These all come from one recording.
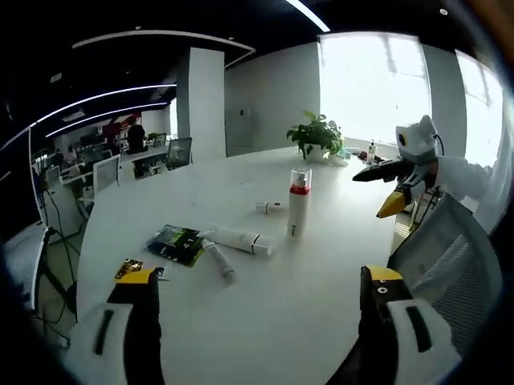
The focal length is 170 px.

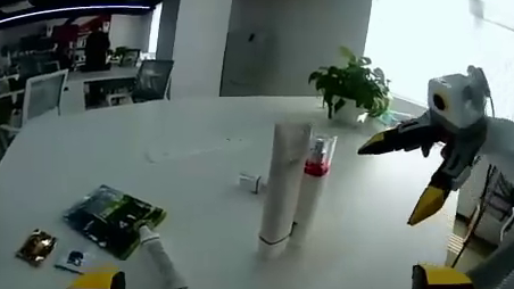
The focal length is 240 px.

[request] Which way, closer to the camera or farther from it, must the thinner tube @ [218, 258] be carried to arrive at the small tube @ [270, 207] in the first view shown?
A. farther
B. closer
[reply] A
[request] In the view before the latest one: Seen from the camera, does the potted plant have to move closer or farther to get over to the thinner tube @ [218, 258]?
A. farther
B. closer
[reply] B
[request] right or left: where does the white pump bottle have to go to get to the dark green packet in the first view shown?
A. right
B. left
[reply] B
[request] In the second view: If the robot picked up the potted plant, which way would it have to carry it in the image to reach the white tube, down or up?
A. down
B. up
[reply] A
